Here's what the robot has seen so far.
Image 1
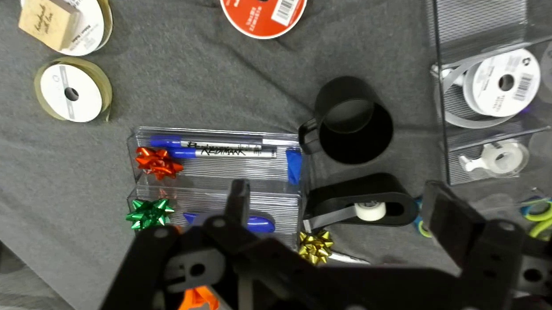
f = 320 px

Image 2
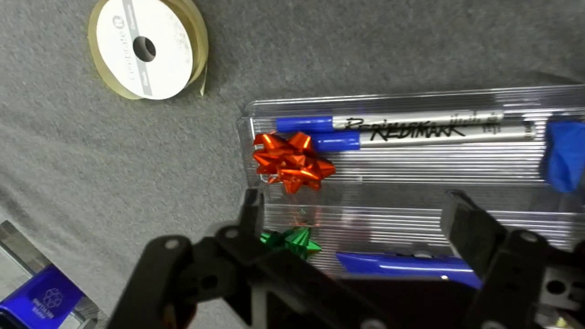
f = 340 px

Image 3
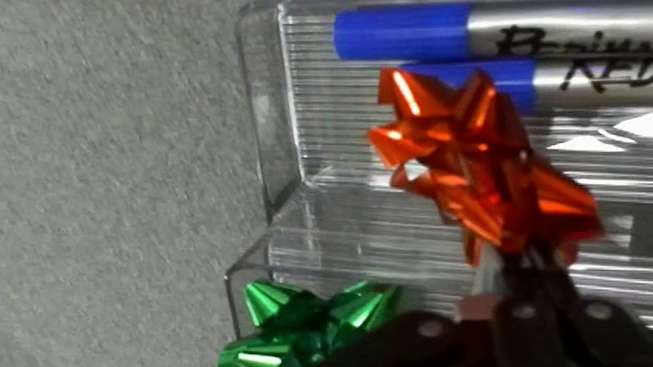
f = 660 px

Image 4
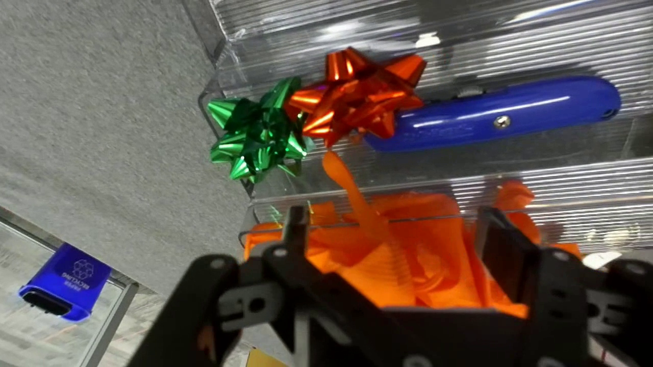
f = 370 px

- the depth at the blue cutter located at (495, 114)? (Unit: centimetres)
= 19.8
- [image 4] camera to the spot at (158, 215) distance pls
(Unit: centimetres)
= 38.7
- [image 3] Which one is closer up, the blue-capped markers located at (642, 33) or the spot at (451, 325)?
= spot at (451, 325)
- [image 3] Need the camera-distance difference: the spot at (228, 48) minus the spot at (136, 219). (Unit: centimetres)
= -5.9
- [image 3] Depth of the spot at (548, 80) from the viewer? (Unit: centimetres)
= 19.9
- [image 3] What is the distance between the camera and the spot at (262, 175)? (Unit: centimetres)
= 28.0
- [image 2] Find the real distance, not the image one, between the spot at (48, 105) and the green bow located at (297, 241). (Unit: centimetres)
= 27.9
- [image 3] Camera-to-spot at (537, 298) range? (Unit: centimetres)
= 13.1
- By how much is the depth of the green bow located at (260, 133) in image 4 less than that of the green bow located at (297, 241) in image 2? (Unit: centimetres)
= 7.0
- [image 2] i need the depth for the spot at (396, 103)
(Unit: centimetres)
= 25.3
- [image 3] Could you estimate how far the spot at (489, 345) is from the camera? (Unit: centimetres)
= 11.9
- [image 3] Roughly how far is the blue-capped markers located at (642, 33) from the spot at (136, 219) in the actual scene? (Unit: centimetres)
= 23.3
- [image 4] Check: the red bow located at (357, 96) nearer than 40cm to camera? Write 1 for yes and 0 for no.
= 1
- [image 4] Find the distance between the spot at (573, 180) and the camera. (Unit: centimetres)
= 22.4
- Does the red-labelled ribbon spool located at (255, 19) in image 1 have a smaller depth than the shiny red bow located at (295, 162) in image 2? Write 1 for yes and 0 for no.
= 0
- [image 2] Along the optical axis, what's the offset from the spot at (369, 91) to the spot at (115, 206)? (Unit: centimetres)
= 12.7
